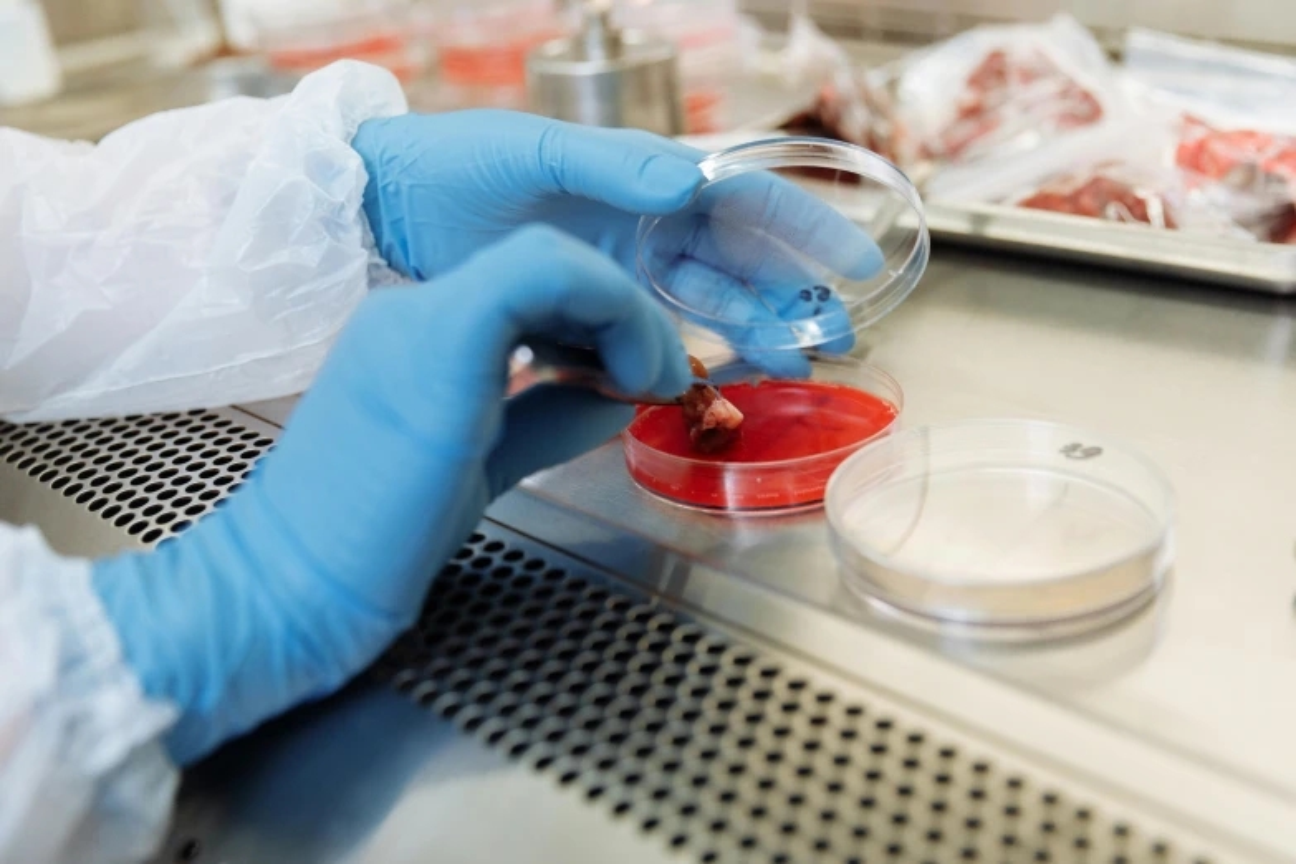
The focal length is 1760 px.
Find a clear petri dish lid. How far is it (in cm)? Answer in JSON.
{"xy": [1003, 527], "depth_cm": 47.4}
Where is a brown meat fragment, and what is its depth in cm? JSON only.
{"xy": [709, 414], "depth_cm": 51.0}
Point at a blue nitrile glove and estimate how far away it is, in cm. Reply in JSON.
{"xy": [378, 482], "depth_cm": 43.3}
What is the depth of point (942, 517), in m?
0.480
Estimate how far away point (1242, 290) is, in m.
0.600
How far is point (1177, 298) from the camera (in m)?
0.605
